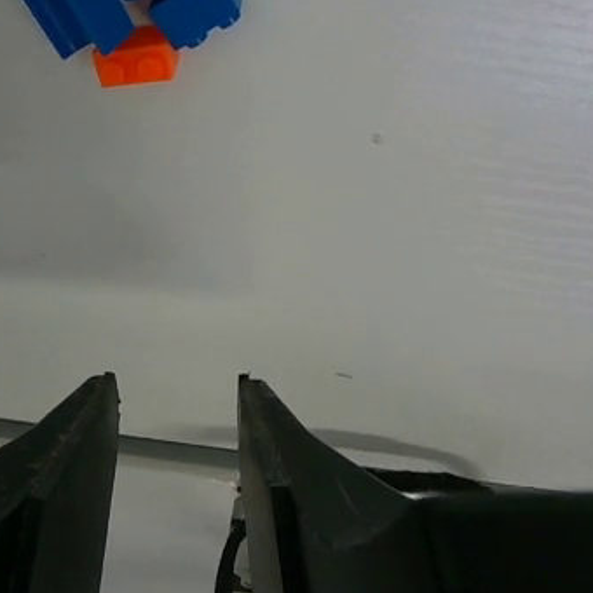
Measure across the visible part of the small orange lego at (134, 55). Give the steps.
Real span ≈ 1.7 cm
Endpoints: (95, 60), (177, 50)
Span in pixels = √((177 - 95)² + (60 - 50)²) = 83 px
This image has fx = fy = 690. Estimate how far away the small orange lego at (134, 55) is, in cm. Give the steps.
Distance = focal length · real span / span in pixels = 690 · 1.7 / 83 = 14.1 cm
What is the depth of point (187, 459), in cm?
26.4
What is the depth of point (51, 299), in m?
0.210
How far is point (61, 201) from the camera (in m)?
0.180
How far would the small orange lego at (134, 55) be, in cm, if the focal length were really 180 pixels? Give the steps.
Distance = focal length · real span / span in pixels = 180 · 1.7 / 83 = 3.7 cm
